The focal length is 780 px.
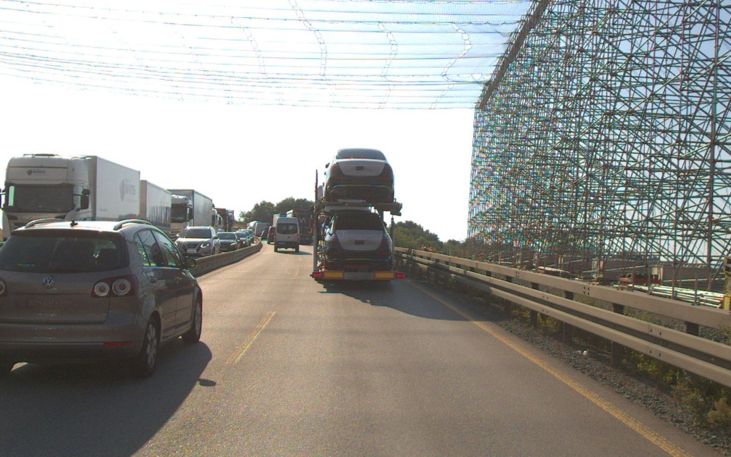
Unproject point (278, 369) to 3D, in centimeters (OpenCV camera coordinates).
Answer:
(-97, 150, 868)

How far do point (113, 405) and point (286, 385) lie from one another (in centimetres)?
169

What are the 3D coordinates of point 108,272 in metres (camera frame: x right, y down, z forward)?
(-2.33, 0.38, 7.07)

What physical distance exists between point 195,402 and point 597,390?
3928 millimetres

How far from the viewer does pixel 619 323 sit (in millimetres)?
8839

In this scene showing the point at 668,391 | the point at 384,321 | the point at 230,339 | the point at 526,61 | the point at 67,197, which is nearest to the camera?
the point at 668,391

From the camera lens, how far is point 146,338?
7.87 m

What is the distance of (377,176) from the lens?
2038 cm

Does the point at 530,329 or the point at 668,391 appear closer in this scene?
the point at 668,391

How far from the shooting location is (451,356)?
32.1ft

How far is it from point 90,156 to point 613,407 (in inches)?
963

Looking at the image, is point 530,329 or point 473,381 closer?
point 473,381

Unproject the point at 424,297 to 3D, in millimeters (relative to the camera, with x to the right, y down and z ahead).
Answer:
(1433, 1581, 18816)

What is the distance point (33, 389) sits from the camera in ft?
23.9

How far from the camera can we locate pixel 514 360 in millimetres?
9464

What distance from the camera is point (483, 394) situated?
751 centimetres

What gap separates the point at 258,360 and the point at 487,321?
5596 mm

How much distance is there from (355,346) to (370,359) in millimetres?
1145

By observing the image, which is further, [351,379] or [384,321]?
[384,321]

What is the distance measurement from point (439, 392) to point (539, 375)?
1.42 metres

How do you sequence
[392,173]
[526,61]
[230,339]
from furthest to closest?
[526,61], [392,173], [230,339]

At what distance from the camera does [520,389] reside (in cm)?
765

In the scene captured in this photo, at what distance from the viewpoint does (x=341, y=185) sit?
20.5 m
